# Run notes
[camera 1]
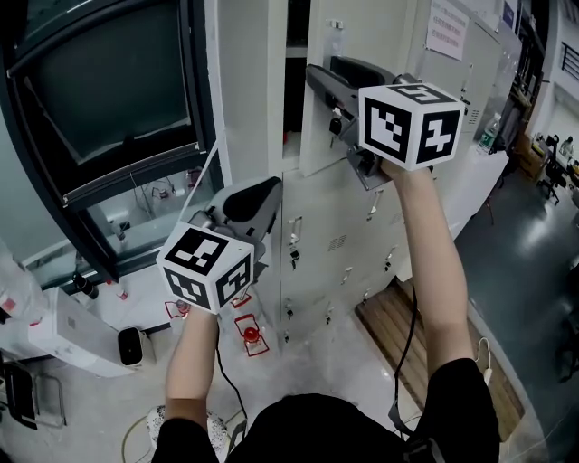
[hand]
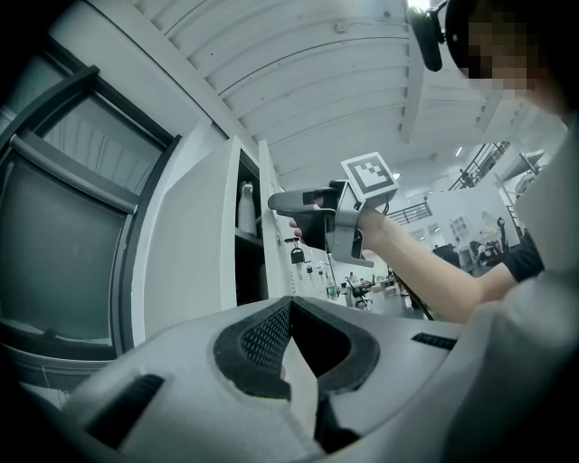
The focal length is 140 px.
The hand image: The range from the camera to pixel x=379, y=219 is 18.4 cm.
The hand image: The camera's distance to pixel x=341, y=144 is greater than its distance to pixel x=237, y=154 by 114.1 cm.
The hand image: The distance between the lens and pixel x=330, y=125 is 123.3 cm.
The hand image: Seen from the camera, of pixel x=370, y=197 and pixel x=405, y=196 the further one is pixel x=405, y=196.
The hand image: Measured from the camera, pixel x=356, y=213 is 16.0 cm away.
